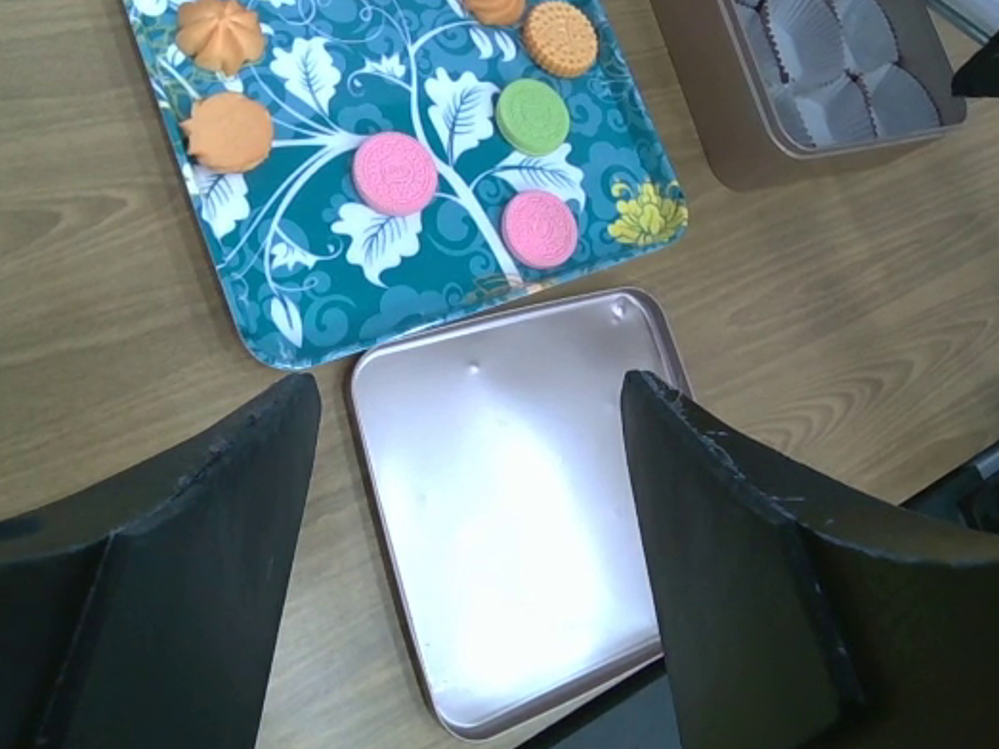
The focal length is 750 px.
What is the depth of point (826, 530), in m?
0.072
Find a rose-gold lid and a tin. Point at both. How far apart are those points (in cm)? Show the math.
Rose-gold lid: pixel (509, 528), depth ≈ 36.7 cm
Tin: pixel (719, 106), depth ≈ 45.9 cm
Difference across the image ≈ 26.8 cm
Depth difference = 45.9 - 36.7 = 9.2 cm
Total distance = √(difference across the image² + depth difference²) = √(26.8² + 9.2²) = 28.3 cm
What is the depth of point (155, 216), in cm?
34.1
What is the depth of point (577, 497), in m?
0.384
